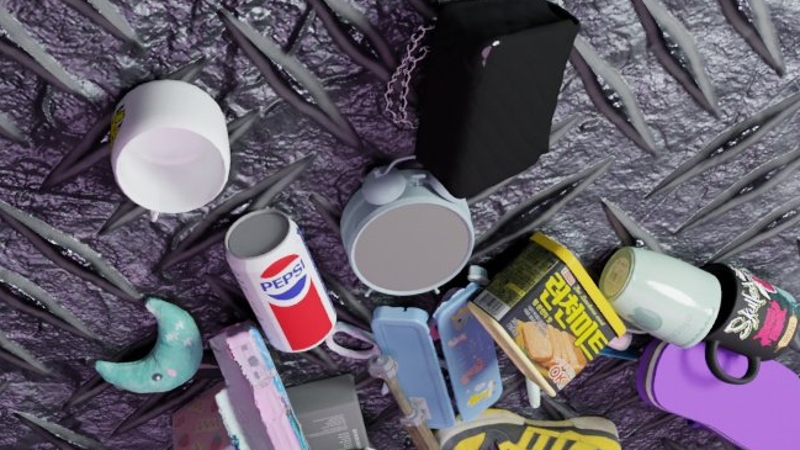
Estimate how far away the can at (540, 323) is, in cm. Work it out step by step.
Edges: (503, 266), (587, 364)
True span parallel to the image plane ≈ 12.8 cm
Span in the image = √((587 − 503)² + (364 − 266)²) = 129 px
Focal length ≈ 1130 px
Distance = focal length × true span / span in the image = 1130 × 12.8 / 129 = 112.1 cm
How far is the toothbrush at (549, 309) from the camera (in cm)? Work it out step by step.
Edges: (512, 261), (592, 359)
True span parallel to the image plane ≈ 13.2 cm
Span in the image = √((592 − 512)² + (359 − 261)²) = 127 px
Distance = focal length × true span / span in the image = 1130 × 13.2 / 127 = 117.4 cm
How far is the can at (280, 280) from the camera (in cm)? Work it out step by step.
Edges: (249, 212), (313, 348)
True span parallel to the image plane ≈ 14.0 cm
Span in the image = √((313 − 249)² + (348 − 212)²) = 150 px
Distance = focal length × true span / span in the image = 1130 × 14.0 / 150 = 105.5 cm
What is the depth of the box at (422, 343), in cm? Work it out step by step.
Edges: (415, 307), (447, 428)
True span parallel to the image plane ≈ 13.1 cm
Span in the image = √((447 − 415)² + (428 − 307)²) = 125 px
Distance = focal length × true span / span in the image = 1130 × 13.1 / 125 = 118.4 cm
